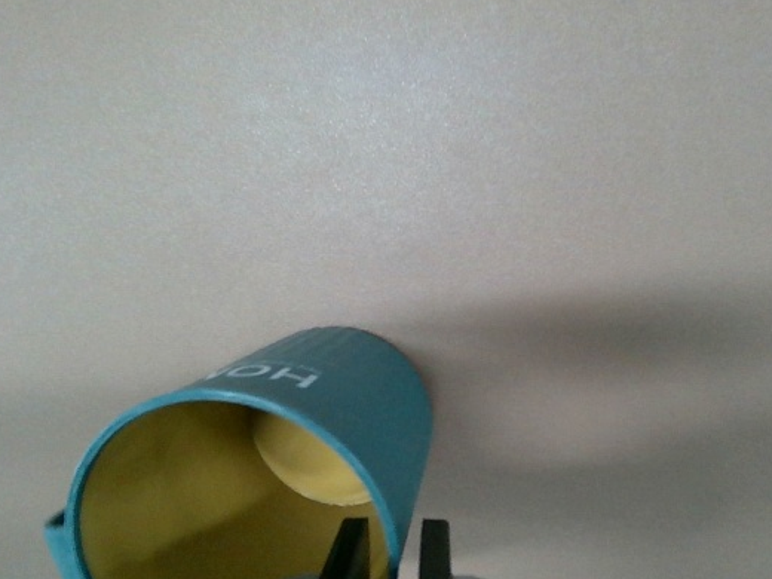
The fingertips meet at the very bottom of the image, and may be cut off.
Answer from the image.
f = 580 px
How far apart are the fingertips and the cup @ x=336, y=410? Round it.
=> It measures 5 centimeters.
